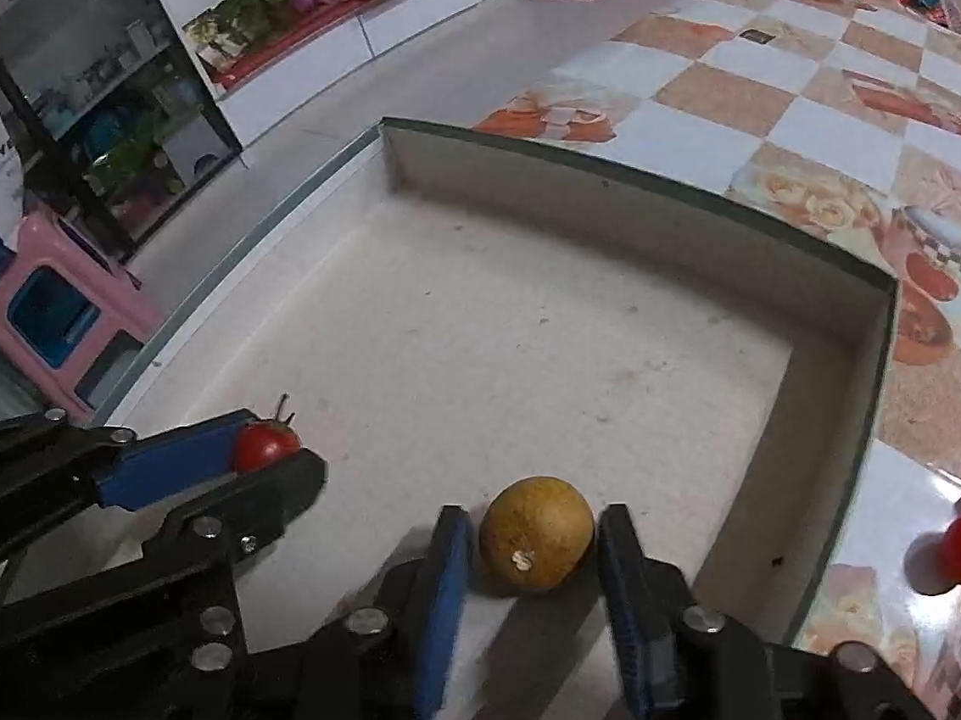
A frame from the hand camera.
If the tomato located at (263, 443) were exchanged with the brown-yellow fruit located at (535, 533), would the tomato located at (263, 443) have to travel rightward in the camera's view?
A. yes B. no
A
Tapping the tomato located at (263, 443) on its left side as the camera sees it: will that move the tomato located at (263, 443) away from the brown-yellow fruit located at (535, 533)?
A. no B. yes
A
